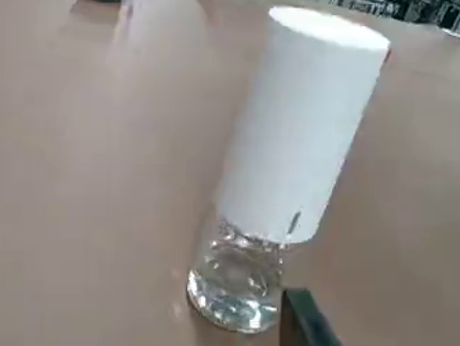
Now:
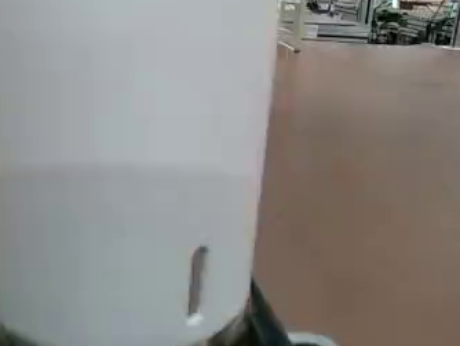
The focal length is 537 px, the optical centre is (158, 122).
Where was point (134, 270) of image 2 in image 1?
[262, 207]
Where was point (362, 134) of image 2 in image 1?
hidden
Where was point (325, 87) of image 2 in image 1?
hidden
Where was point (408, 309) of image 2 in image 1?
[357, 239]
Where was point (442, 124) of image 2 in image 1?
[417, 116]
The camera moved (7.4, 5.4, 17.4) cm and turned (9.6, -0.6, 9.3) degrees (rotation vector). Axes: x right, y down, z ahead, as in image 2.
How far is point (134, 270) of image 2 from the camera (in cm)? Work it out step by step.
Match in image 1: (262, 207)
Lens distortion: small
Without the rotation = (262, 207) rotated by (-9.6, 0.6, -9.3) degrees = (292, 283)
Disparity in x = 292 − 134 = 158 px
Pixels from centre = 292 − 158 = 134 px
Depth = (focal length × move right − pixels from centre × move ahead) ÷ disparity = (537 × 7.4 − 134 × 17.4) ÷ 158 = (3973.8 − 2331.6) ÷ 158 = 1642.2 ÷ 158 = 10.4 cm
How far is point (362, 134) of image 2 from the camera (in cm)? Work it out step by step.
Match in image 1: hidden, so can't triangulate
Estimated depth ≈ 52.6 cm
